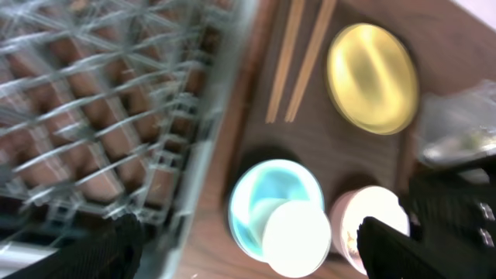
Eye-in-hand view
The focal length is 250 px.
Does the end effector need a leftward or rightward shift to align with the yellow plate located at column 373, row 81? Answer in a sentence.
For alignment with the yellow plate located at column 373, row 81, the direction of travel is right.
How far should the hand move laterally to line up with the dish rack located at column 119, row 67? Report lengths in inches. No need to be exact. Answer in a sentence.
The sideways correction needed to align the end effector with the dish rack located at column 119, row 67 is 6 inches left.
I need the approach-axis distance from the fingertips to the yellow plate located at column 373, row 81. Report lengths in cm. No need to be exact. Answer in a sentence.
Ignoring sideways offset, the yellow plate located at column 373, row 81 is ahead of the fingertips along the gripper's pointing direction by 36 centimeters.
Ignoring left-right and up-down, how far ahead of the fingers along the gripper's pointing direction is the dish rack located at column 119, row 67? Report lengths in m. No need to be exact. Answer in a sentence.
The fingertips would come level with the dish rack located at column 119, row 67 after a forward move of 0.23 meters.
